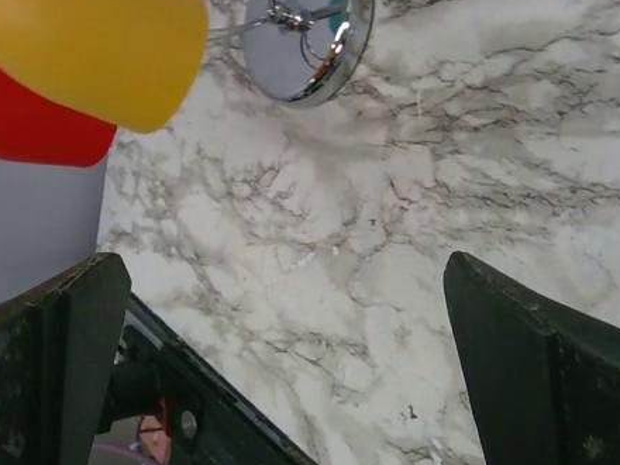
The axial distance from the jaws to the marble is 15.8 centimetres.
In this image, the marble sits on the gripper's right.
